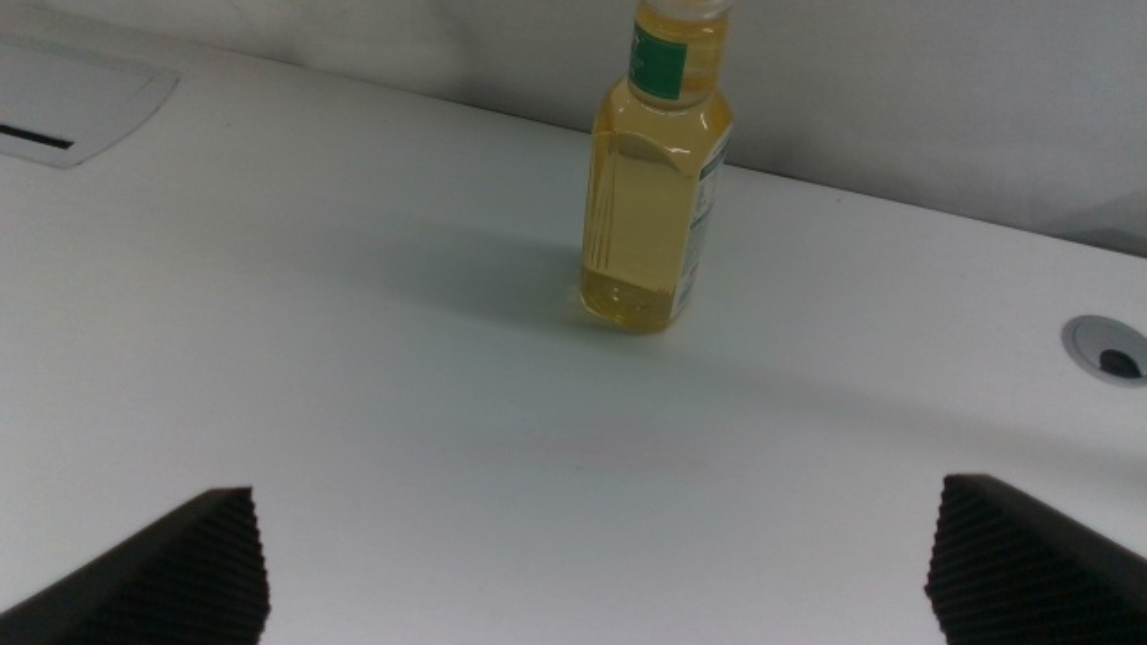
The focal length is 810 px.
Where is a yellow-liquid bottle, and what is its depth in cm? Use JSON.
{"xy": [664, 122], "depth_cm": 36.0}
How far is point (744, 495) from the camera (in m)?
0.390
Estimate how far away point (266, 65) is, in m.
0.626
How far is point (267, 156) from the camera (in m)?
0.547
